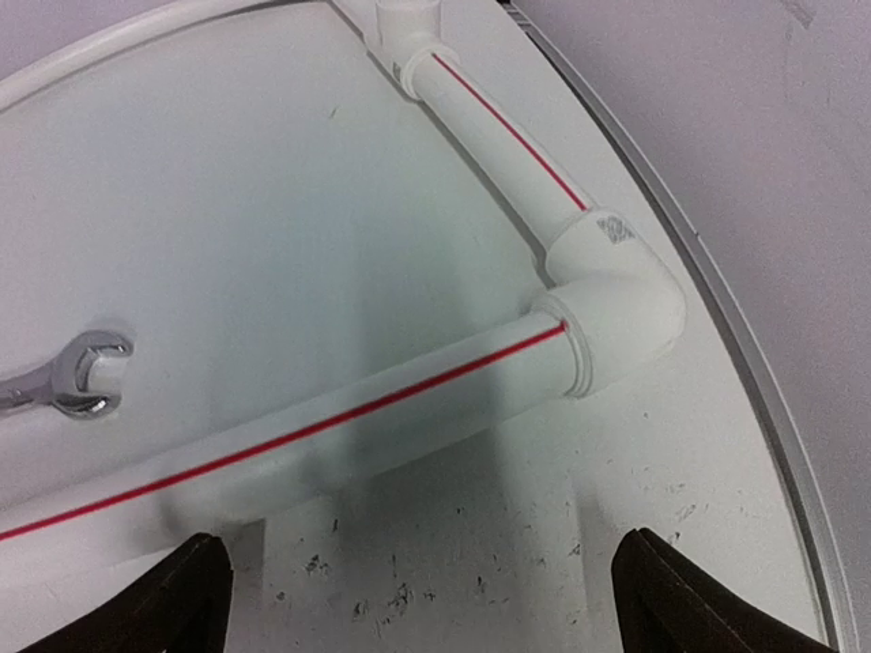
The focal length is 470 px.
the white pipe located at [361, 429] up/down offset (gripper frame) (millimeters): up by 13
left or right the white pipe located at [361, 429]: left
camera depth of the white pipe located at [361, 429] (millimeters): 117
